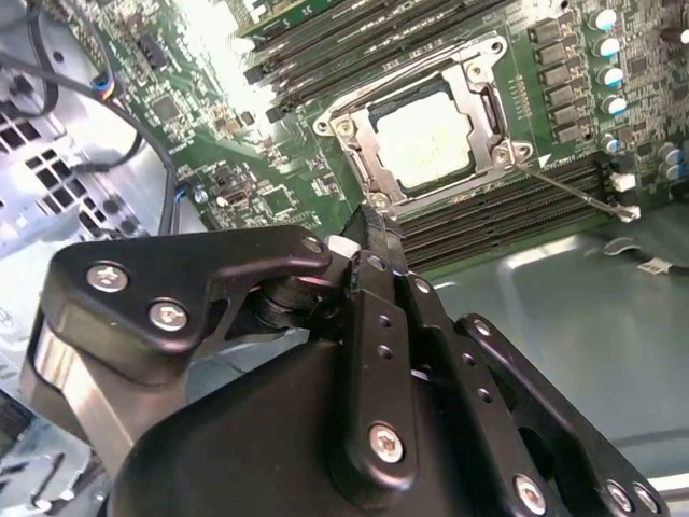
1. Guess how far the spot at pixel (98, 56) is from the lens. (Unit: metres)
0.220m
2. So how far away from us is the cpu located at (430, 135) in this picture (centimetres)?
22.0cm
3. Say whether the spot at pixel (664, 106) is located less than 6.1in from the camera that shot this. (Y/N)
N
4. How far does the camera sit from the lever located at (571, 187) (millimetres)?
235mm
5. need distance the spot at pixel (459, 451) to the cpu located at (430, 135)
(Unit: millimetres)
177mm
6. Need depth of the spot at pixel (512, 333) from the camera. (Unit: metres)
0.220m
